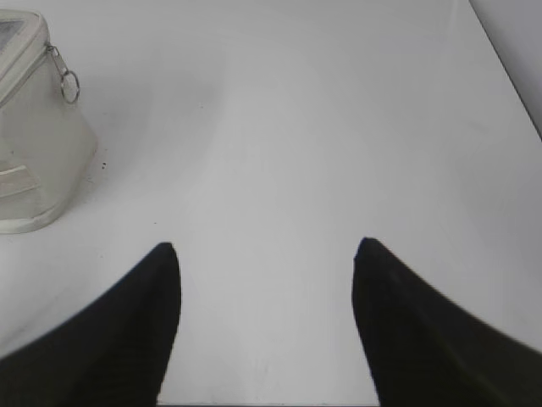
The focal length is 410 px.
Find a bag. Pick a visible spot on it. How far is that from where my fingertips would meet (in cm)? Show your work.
Where the fingertips would meet: pixel (268, 275), depth ~ 12.1 cm
Bag: pixel (38, 153), depth ~ 32.2 cm
Ahead = object depth - fingertip depth = 32.2 - 12.1 = 20.1 cm
Right of the fingertips ~ -17.9 cm
Down from the fingertips ~ -5.2 cm
Straight-line distance = sqrt(ahead**2 + right**2 + down**2) = sqrt(20.1**2 + (-17.9)**2 + (-5.2)**2) = 27.4 cm
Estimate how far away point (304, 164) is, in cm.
43.3
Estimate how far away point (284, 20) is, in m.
0.58
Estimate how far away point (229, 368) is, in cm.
31.7
